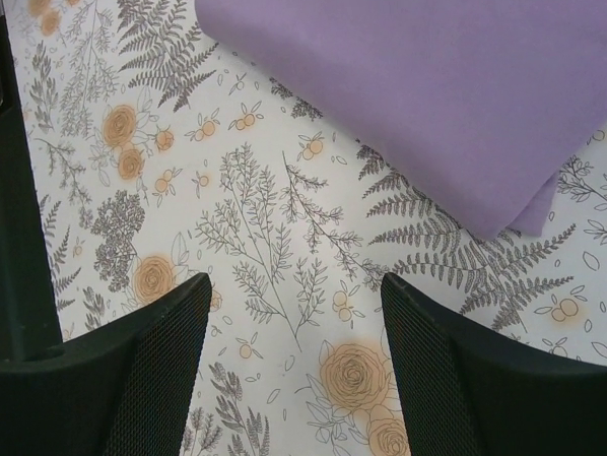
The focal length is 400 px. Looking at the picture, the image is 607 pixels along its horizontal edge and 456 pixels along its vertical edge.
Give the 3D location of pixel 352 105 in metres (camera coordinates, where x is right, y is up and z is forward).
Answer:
(0.029, 0.072, 0.236)

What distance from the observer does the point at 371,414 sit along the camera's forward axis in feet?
0.778

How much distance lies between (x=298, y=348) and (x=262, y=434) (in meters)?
0.062

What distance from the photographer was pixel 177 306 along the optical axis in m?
0.109

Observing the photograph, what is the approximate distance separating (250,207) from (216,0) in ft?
0.459

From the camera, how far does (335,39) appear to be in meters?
0.232

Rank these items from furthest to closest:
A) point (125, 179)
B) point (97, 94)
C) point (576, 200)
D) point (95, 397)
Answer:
point (97, 94) → point (125, 179) → point (576, 200) → point (95, 397)

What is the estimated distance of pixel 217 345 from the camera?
0.283 m

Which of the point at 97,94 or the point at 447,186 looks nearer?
the point at 447,186

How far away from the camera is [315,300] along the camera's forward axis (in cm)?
26.1

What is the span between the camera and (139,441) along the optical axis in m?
0.083

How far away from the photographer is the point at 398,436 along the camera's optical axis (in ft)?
0.753

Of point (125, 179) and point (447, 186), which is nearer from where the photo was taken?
point (447, 186)

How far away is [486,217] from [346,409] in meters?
0.140

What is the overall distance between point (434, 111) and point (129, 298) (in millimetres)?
264

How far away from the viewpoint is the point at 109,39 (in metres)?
0.378

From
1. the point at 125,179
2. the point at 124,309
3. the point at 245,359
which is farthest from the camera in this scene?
the point at 125,179

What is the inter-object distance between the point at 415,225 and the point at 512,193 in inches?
2.25

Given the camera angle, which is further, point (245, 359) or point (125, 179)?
point (125, 179)

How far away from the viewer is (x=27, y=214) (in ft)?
1.253

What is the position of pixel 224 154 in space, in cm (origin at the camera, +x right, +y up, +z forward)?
(-6.0, 5.6, 30.6)

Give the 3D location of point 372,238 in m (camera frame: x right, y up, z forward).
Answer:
(0.043, -0.006, 0.254)

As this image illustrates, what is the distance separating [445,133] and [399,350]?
5.30 inches
